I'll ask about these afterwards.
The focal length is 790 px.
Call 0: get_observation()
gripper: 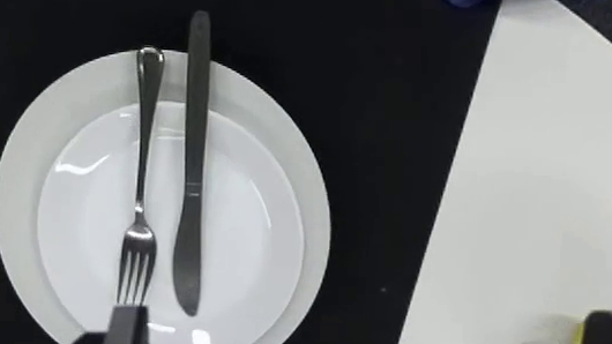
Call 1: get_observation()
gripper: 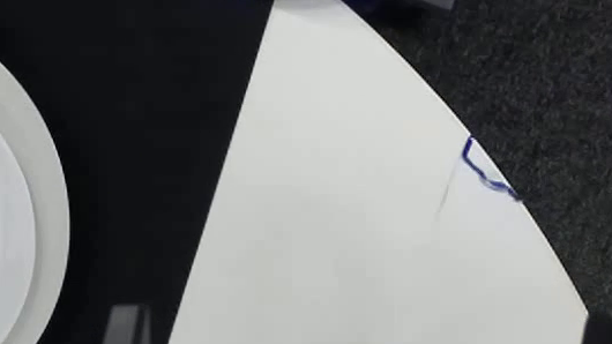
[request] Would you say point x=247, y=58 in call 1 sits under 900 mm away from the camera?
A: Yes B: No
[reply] A
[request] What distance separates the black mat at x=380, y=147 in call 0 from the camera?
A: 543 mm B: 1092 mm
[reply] A
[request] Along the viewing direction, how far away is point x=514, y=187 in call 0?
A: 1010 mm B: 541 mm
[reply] B
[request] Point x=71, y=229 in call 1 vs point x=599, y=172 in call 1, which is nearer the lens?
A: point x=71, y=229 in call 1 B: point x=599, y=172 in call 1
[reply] A
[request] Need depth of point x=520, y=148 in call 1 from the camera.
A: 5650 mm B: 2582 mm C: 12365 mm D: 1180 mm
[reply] D
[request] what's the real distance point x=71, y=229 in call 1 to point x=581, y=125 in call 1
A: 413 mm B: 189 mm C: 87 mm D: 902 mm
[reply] D
